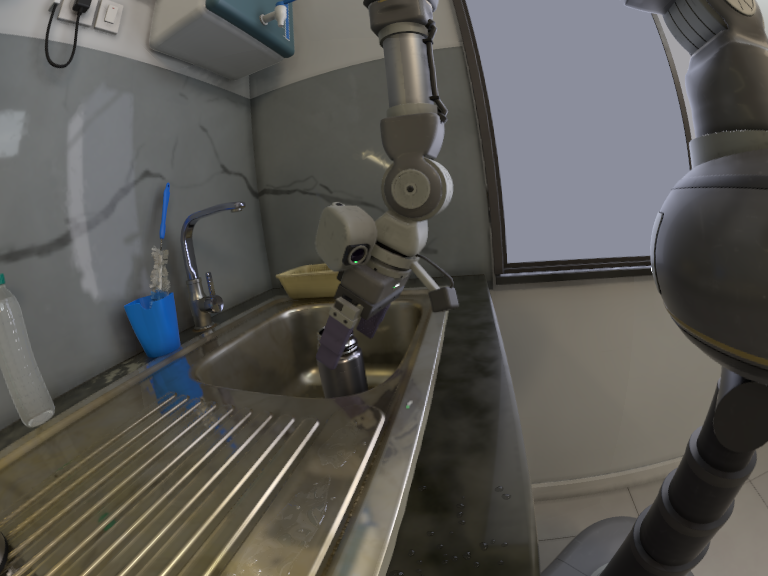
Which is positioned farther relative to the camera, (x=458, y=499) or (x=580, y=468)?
(x=580, y=468)

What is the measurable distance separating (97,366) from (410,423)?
52.8 cm

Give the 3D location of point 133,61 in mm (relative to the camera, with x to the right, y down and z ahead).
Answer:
(-522, -472, 395)

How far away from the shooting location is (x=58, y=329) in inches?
12.24

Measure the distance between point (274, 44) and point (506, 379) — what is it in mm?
838

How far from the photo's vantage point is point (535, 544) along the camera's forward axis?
0.391 ft

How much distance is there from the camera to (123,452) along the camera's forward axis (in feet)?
0.694

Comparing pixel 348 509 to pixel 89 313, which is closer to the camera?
pixel 348 509

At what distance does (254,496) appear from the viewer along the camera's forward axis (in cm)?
18.2

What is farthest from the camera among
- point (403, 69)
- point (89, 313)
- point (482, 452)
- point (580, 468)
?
point (580, 468)

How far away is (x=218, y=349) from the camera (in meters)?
0.495

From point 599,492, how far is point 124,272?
156.4 centimetres

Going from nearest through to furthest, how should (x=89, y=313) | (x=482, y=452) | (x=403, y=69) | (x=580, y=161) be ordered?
(x=482, y=452) < (x=403, y=69) < (x=89, y=313) < (x=580, y=161)

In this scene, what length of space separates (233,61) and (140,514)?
89.9 cm

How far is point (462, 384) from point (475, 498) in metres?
0.145

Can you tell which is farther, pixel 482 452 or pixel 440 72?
pixel 440 72

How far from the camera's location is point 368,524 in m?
0.153

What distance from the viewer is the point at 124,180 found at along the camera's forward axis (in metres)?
0.440

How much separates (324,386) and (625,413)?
0.954 metres

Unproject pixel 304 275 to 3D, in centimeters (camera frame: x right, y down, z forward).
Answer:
(-18.3, -2.9, 71.7)

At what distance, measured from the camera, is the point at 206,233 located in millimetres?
674

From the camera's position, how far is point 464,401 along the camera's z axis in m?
0.273

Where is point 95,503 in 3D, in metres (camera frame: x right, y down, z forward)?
(-0.236, 0.177, 0.140)
